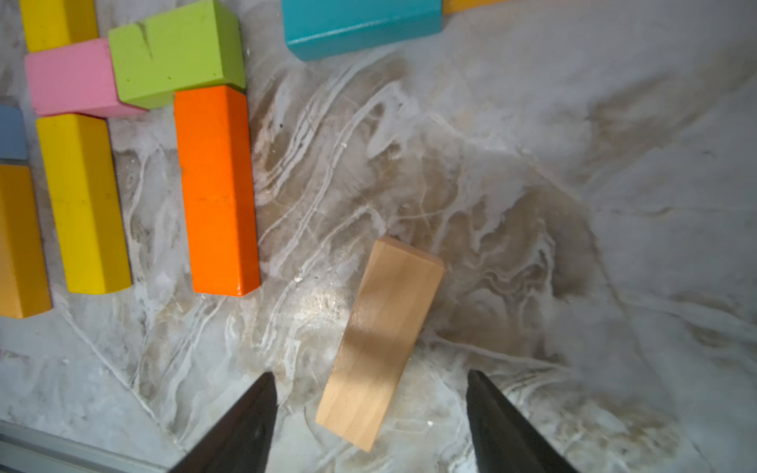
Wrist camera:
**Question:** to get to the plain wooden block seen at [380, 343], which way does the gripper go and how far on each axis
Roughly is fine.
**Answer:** right: 0 cm; up: 0 cm; forward: 2 cm

